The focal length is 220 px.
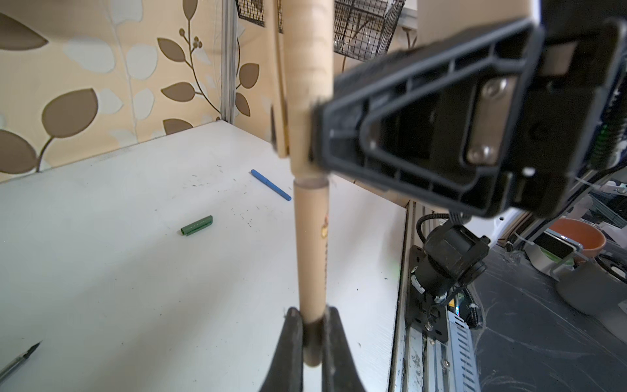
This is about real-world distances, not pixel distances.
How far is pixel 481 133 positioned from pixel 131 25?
699mm

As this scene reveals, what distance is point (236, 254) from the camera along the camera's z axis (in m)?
0.39

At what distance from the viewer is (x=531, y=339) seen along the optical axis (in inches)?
16.09

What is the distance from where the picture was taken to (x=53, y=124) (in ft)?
1.43

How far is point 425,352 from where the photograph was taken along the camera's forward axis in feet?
1.14

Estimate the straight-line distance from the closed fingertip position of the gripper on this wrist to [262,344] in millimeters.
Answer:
255

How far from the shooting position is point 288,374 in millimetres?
61

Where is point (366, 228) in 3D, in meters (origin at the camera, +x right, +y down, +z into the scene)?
(0.132, 0.076, 0.537)

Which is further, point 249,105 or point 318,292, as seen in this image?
point 249,105

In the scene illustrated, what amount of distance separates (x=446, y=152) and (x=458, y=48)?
0.04m

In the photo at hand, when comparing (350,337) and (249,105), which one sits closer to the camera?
(350,337)

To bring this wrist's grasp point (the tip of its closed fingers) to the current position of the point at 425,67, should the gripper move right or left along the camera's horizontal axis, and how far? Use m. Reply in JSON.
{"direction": "right", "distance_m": 0.032}

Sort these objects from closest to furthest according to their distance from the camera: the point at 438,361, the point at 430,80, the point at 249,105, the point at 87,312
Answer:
1. the point at 430,80
2. the point at 87,312
3. the point at 438,361
4. the point at 249,105

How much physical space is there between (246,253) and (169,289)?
122mm

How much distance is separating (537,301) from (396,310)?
362mm

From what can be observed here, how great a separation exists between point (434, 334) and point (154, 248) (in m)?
0.48

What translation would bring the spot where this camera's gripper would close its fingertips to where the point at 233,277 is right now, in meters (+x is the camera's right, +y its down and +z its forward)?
(-0.131, 0.075, 0.265)

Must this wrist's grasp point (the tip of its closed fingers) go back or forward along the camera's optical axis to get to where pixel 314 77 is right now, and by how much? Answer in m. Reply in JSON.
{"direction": "back", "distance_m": 0.041}

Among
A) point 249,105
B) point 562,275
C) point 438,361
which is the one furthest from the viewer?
point 249,105

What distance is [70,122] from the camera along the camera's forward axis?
0.46 m

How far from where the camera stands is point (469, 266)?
34.2cm

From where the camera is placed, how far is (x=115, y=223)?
378 mm

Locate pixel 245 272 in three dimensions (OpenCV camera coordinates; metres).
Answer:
(-0.115, 0.121, 0.370)

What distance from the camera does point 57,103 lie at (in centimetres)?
42.9

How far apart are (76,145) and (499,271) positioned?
1.01 m

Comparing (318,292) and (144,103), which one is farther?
(144,103)

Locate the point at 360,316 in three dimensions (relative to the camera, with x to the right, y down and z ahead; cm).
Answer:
(7.8, 18.7, 36.3)
